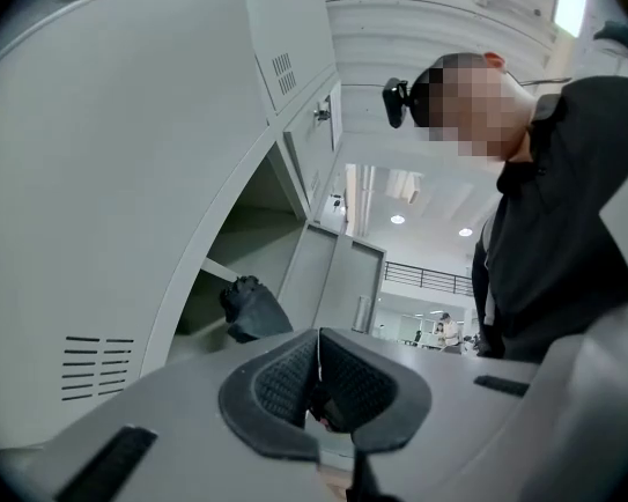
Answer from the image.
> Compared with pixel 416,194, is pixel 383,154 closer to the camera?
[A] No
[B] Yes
B
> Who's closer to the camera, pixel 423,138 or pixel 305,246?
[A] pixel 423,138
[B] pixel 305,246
B
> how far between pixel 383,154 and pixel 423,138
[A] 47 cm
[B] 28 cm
A
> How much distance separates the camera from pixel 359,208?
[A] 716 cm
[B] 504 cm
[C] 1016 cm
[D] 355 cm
B
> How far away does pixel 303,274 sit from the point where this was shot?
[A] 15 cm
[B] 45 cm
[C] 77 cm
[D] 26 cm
B
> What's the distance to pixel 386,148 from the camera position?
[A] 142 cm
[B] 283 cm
A
